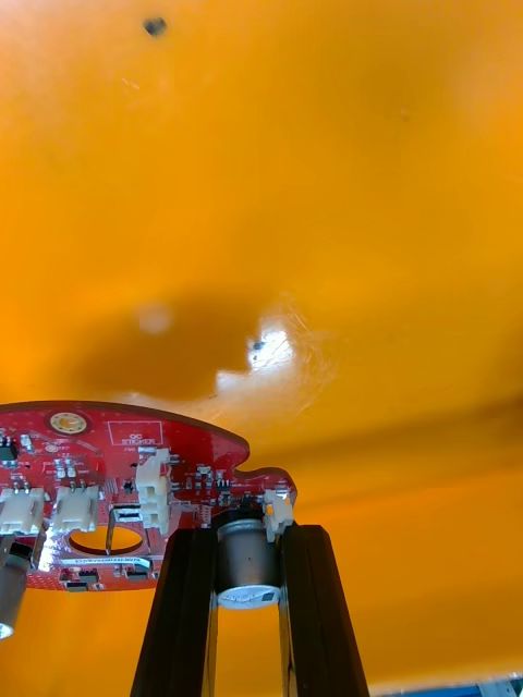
Question: How far is the silver cylinder near (x=250, y=567) from where the picture was taken?
Answer: roughly 0.094m

Question: Given pixel (x=414, y=492) and pixel (x=271, y=695), return the one farther from the camera.
Answer: pixel (x=414, y=492)

Question: what is distance of pixel (x=303, y=107) to the camera
Answer: roughly 0.096m

Question: What's the range from the camera to pixel (x=73, y=156)?
Answer: roughly 0.100m

Question: depth of pixel (x=503, y=253)
Answer: roughly 0.120m

Question: Judging from the image, how far is the silver cylinder near (x=250, y=567) from pixel (x=73, y=156)?
Answer: roughly 0.103m

